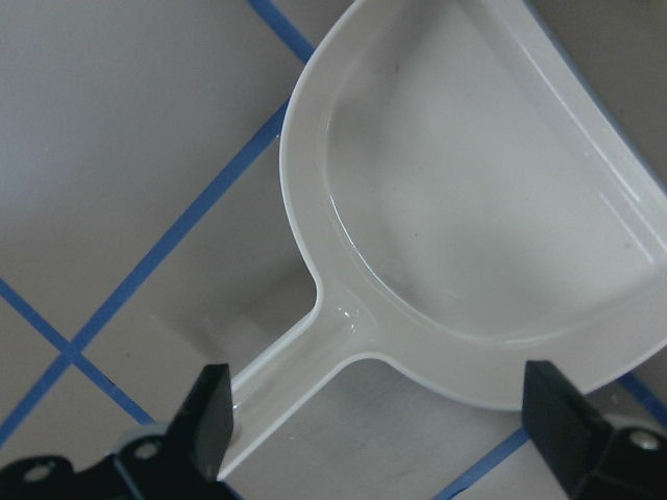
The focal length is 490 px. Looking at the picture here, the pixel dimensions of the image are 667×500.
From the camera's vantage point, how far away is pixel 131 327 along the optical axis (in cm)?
31.5

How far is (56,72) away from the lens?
290 millimetres

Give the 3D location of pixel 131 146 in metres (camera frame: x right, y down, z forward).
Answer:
(-0.127, -0.062, 0.294)

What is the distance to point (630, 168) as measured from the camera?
0.881ft

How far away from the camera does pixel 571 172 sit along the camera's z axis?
0.270m

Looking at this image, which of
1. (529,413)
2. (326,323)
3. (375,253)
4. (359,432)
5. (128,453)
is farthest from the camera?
(359,432)

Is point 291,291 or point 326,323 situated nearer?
point 326,323

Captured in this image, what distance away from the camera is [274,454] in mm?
322

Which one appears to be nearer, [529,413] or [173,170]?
[529,413]

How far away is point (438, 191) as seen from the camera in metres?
0.278

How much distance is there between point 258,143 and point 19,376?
23.0cm

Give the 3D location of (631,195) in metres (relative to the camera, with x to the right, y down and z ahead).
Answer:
(0.160, -0.030, 0.270)

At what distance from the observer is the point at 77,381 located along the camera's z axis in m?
0.326

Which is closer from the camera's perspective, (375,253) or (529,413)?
(529,413)

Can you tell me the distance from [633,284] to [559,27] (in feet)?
0.486

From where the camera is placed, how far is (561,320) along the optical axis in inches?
11.12

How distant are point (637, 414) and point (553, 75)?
207 millimetres

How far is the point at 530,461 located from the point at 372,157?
21.4 centimetres

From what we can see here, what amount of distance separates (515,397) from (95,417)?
0.271 meters

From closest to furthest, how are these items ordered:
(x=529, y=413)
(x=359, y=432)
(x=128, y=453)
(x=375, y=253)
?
(x=128, y=453) → (x=529, y=413) → (x=375, y=253) → (x=359, y=432)

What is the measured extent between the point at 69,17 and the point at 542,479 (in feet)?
1.321

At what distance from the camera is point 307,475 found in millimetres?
323

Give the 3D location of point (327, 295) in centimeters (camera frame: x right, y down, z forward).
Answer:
(-0.8, 2.5, 25.8)
